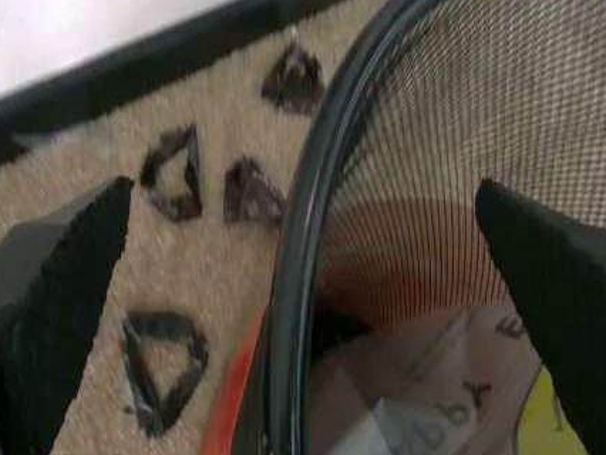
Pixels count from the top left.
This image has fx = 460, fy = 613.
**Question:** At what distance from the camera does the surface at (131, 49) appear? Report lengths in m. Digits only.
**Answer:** 0.329

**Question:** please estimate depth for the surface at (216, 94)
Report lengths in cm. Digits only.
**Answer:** 39.7

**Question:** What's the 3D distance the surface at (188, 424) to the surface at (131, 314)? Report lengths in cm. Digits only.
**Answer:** 7.0

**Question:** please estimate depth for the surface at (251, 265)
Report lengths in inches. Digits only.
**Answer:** 14.5

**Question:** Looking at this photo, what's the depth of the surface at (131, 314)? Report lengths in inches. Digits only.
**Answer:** 12.6

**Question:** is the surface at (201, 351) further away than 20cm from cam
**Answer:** yes

